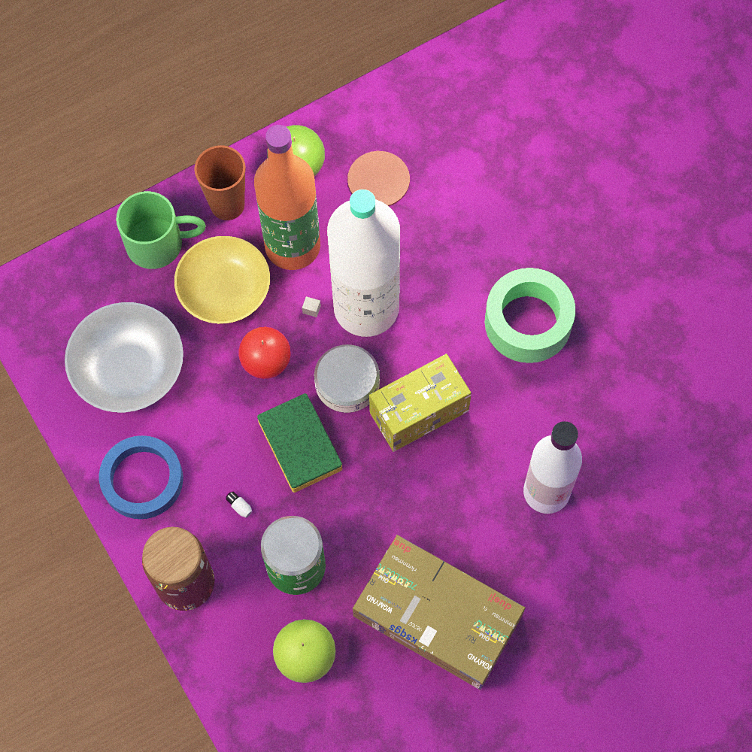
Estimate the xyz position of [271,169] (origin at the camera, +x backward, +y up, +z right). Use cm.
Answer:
(-197.7, 25.2, -12.8)

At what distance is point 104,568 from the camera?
266.6cm

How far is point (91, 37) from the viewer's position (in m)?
3.024

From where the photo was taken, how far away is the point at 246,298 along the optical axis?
85.42 inches

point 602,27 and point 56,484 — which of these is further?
point 56,484

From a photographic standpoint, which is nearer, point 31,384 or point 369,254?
point 369,254

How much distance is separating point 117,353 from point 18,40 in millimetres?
1111

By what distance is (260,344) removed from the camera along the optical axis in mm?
2083

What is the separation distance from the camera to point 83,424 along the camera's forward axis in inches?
83.18

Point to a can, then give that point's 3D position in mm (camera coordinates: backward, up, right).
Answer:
(293, 555), at (-1936, -215, -99)

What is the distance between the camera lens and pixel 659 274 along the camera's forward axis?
2181 mm

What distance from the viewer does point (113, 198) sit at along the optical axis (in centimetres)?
290.5

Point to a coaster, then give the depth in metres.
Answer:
(380, 176), 2.233 metres

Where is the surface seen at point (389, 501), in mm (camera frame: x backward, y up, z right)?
(-2072, -161, 17)

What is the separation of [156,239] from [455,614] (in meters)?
0.625

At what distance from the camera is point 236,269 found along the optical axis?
218.5cm

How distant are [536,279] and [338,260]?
308mm

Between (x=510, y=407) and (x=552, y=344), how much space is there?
0.099 metres

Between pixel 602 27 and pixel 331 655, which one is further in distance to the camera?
pixel 602 27
